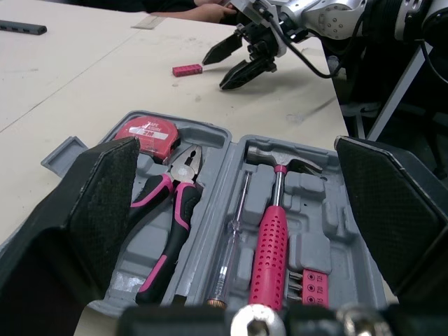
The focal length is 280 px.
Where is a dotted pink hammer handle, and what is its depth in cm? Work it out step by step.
Position in the image: (269, 262)
Opposite edges: (254, 255), (286, 259)
Apparent size = sqrt((286 - 254)^2 + (259 - 255)^2) = 32 px
True size: about 2.2 cm
Depth = focal length * true size / apparent size = 280 * 2.2 / 32 = 19.2 cm
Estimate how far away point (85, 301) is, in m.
0.066
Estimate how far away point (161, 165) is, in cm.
25.3
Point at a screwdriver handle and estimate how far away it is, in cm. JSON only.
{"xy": [187, 196], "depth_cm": 22.0}
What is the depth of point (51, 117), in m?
0.335
